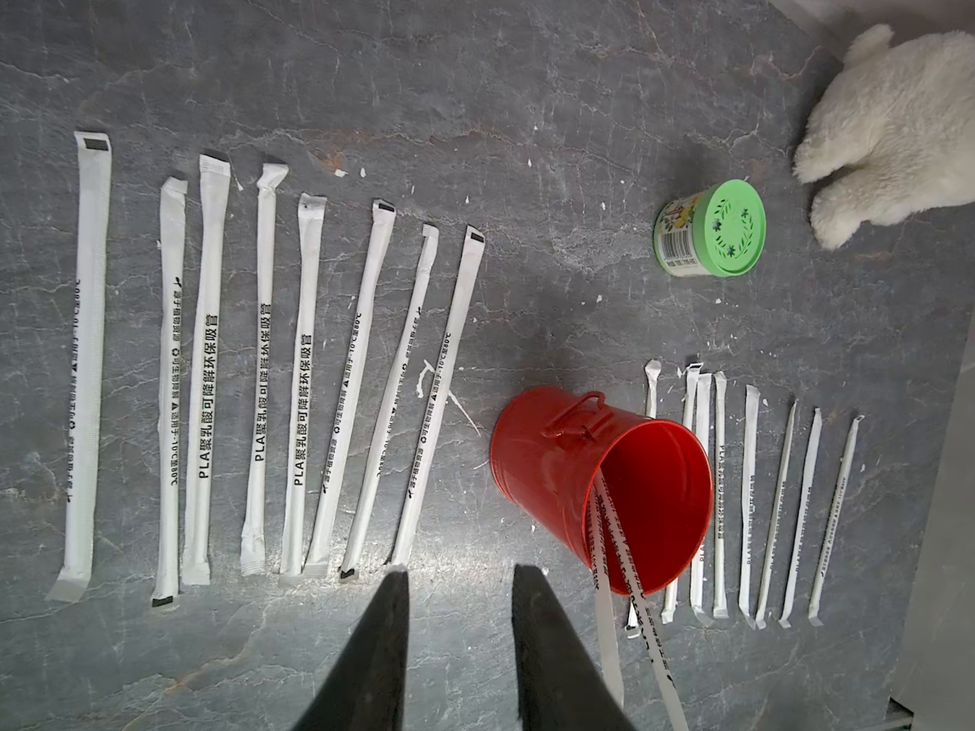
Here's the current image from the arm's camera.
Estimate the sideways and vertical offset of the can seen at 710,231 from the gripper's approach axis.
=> 18.5 centimetres to the right and 2.6 centimetres up
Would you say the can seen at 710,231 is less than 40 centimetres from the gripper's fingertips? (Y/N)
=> Y
